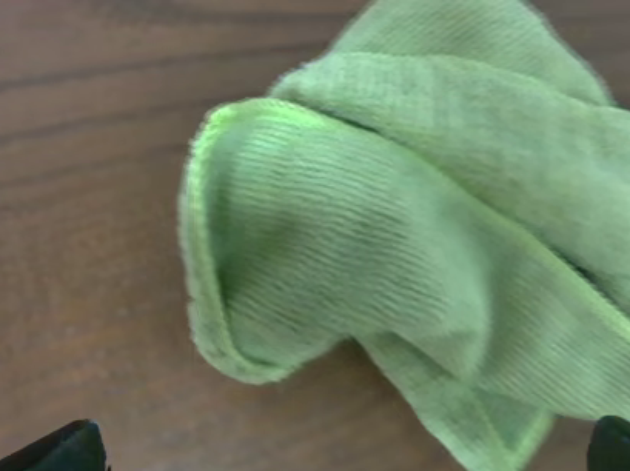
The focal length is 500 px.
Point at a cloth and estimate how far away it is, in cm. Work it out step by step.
Location: (567, 260)
Edge pixels: (426, 428), (587, 68)
Size in pixels = √((587 − 426)² + (428 − 68)²) = 394 px
Actual size ≈ 12.2 cm
Distance from the camera = focal length × actual size / size in pixels = 500 × 12.2 / 394 = 15.5 cm
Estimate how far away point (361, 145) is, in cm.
12.5
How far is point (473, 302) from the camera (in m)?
0.13
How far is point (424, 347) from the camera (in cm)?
14.0
